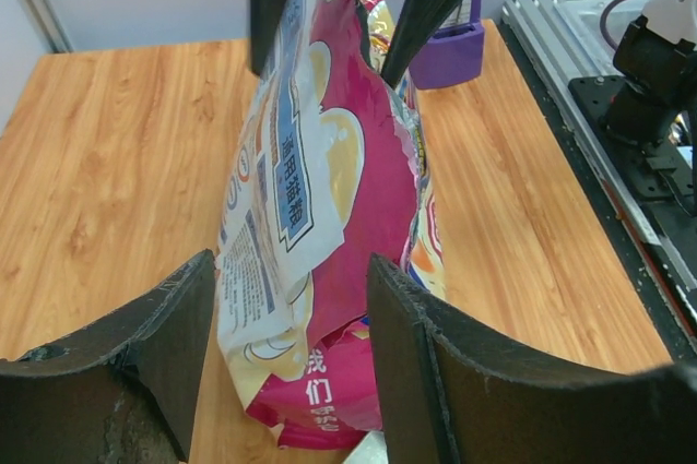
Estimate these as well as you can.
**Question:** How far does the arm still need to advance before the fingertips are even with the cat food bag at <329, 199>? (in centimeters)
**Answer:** Approx. 4 centimeters.

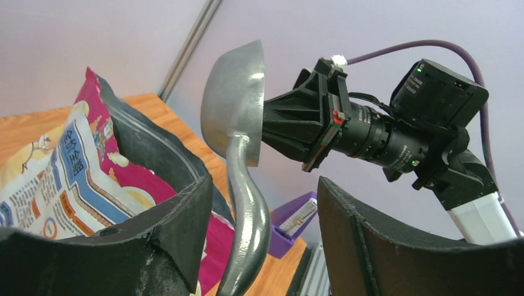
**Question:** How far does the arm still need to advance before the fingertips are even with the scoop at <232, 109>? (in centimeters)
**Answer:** Approx. 4 centimeters.

